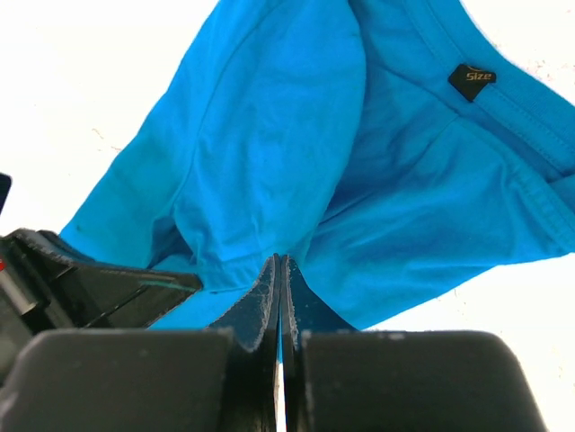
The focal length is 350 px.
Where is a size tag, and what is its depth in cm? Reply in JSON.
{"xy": [470, 80], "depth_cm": 17.3}
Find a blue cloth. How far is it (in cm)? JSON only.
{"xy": [310, 134], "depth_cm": 21.7}
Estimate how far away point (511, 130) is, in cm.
16.9
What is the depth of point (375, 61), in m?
0.196
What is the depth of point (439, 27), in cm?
17.7
